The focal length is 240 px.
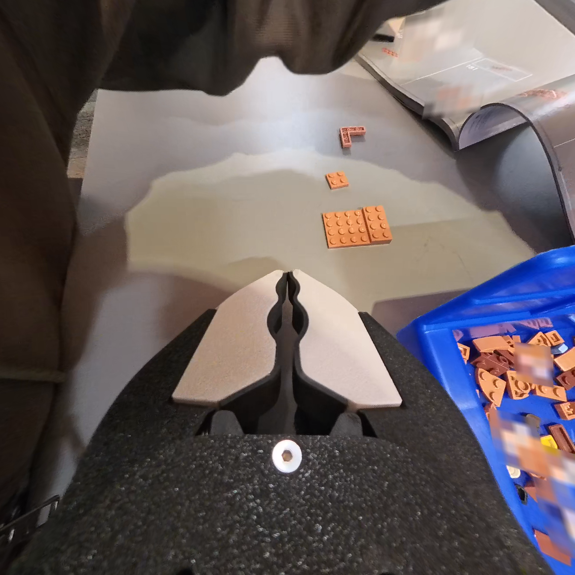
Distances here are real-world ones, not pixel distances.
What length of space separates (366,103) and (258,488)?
1.055 feet

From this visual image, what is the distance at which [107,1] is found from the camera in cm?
11.3

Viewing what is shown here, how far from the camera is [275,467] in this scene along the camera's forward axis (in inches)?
1.91

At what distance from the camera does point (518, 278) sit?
76 mm

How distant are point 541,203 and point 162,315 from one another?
315mm

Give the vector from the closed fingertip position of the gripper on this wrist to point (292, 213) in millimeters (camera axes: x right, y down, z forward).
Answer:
(4, -53, 56)

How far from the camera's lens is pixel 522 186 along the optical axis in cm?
20.8

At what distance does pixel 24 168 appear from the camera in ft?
0.416

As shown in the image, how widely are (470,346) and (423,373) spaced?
111 millimetres

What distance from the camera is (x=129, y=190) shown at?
211 millimetres

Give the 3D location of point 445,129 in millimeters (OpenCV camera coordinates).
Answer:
(145, -145, 222)

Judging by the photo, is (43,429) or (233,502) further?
(43,429)

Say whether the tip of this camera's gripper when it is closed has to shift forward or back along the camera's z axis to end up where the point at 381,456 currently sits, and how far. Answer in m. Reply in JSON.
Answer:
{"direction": "back", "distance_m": 0.094}

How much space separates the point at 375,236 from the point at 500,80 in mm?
237

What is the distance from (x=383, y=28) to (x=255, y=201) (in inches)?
11.00

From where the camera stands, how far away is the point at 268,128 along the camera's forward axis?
24.0 centimetres

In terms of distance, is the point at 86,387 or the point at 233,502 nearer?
the point at 233,502

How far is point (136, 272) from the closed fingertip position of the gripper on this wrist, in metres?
0.120

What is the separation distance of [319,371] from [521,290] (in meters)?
0.079

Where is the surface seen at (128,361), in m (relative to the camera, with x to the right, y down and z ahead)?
(-0.104, 0.048, 0.157)

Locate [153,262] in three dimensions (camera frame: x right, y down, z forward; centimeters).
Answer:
(-10.3, -1.9, 18.5)

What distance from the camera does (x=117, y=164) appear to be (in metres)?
0.222

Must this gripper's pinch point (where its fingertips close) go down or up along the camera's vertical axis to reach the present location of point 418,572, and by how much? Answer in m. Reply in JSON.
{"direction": "down", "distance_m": 0.052}

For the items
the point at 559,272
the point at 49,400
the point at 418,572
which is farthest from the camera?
the point at 49,400

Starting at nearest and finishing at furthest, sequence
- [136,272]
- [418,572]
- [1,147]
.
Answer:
1. [418,572]
2. [1,147]
3. [136,272]

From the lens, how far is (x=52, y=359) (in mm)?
148
